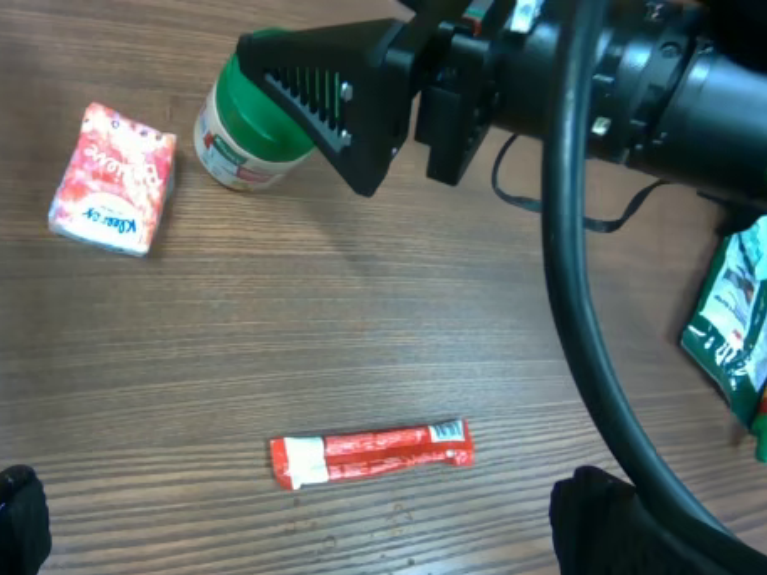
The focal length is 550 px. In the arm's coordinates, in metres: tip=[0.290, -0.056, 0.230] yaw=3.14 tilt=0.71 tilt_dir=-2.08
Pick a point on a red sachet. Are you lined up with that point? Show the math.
Red sachet: pixel (316, 460)
Going straight down, the gripper lands at: (144, 414)
Gap right in the picture ≈ 0.107 m
Gap up in the picture ≈ -0.030 m
Picture right, in the arm's axes = (cos(yaw), sin(yaw)) = (cos(3.14), sin(3.14)) = (-1.000, 0.002)
Picture up, in the arm's axes = (-sin(yaw), cos(yaw)) = (-0.002, -1.000)
Move = gap right × picture right + gap up × picture up = 0.107 × (-1.000, 0.002) + (-0.030) × (-0.002, -1.000) = (-0.107, 0.030) m
New position = tip + move = (0.290, -0.056) + (-0.107, 0.030) = (0.183, -0.026) m
Distance to move = √((-0.107)² + 0.030²) = 0.111 m
Lined up (within 0.02 m)? 0.111 ≥ 0.02, so no
